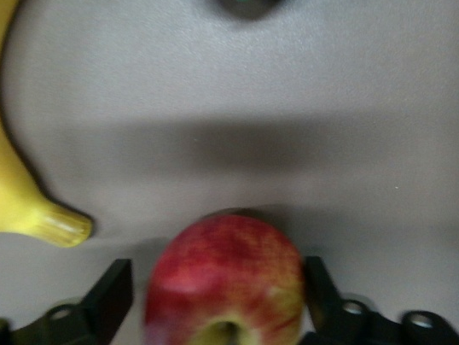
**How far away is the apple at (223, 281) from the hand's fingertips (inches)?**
I estimate 1.9 in.

